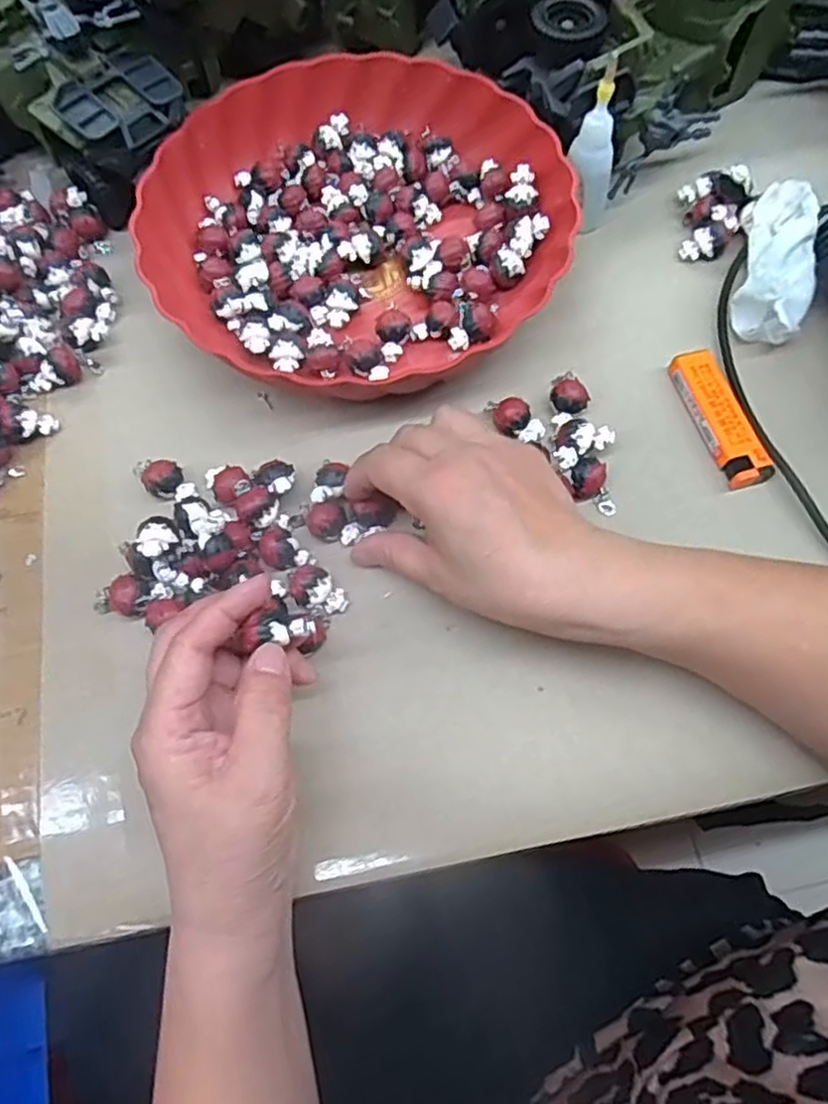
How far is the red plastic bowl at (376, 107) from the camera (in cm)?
42.0
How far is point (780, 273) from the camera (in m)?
0.39
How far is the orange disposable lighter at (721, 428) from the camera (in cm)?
37.3
